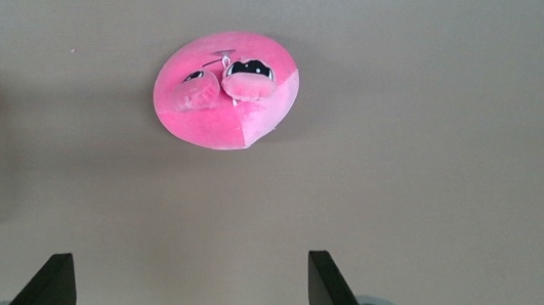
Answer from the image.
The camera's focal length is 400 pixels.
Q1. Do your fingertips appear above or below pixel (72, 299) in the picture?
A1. The fingertips appear above pixel (72, 299) in the picture.

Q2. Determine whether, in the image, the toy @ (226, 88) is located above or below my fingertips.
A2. The toy @ (226, 88) appears above the fingertips in the image.

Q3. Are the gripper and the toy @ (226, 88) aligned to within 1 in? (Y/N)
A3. N

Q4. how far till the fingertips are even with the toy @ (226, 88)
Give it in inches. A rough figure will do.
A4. About 10 in along the axis.

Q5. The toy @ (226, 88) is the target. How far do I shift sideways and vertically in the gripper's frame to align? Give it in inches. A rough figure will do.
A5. You'd move 1 in to the right and 2 in up.

